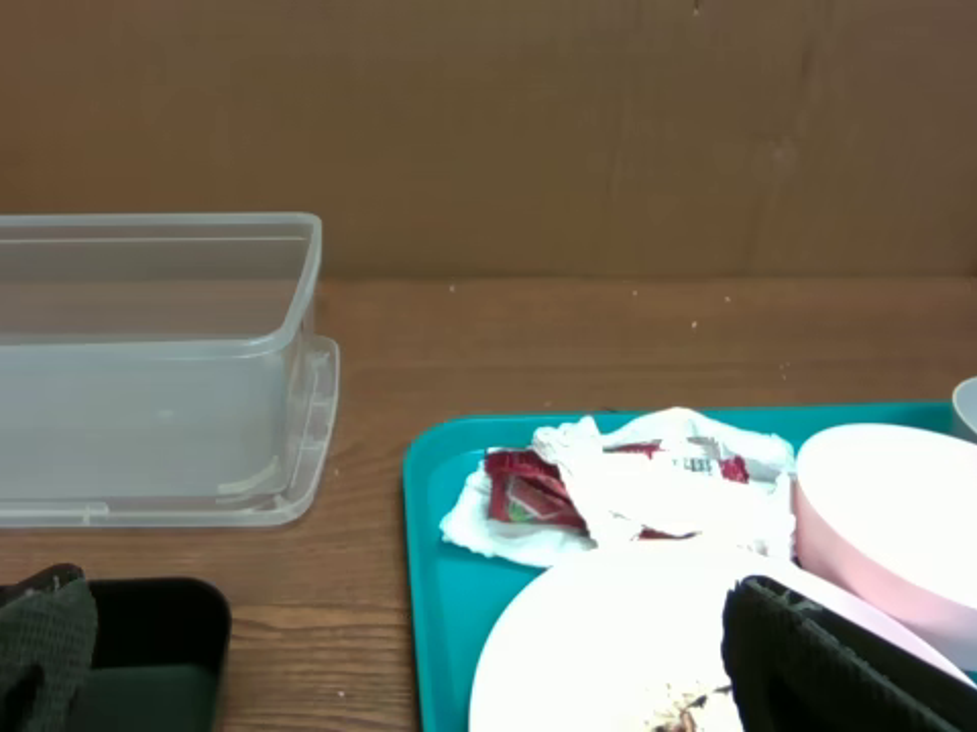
Is the teal tray at (467, 586) less than 50 centimetres away from the gripper tips or not? Answer: yes
Relative to my fingertips, how far to the side is the bowl at (929, 517)? Reply in plain English. Answer: Centering the tool tip on the bowl at (929, 517) calls for a sideways translation of 25.4 centimetres to the right.
How deep is the bowl at (929, 517) relative to the fingertips, in the gripper's pointing direction? Reply in plain English. Answer: The approach depth from the fingertips to the bowl at (929, 517) is about 18.6 centimetres.
